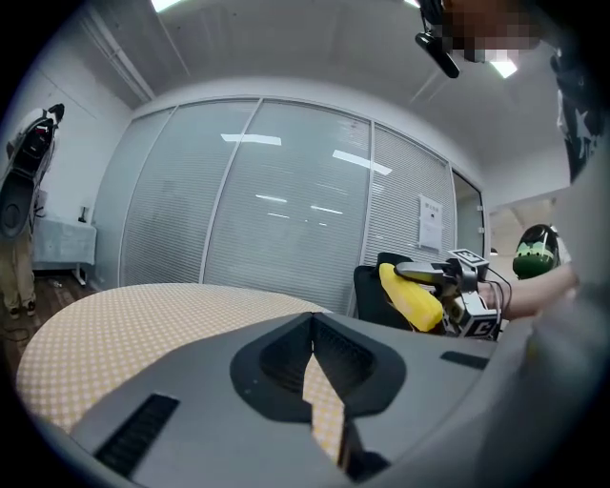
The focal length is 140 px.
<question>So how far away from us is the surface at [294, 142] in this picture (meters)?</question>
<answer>1.016</answer>
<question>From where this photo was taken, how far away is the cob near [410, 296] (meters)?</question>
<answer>0.185</answer>
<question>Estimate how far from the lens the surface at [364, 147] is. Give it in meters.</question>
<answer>1.074</answer>
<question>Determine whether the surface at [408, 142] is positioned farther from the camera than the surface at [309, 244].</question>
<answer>Yes.</answer>
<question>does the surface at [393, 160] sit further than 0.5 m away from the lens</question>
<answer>Yes.</answer>
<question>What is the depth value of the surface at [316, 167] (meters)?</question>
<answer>1.018</answer>
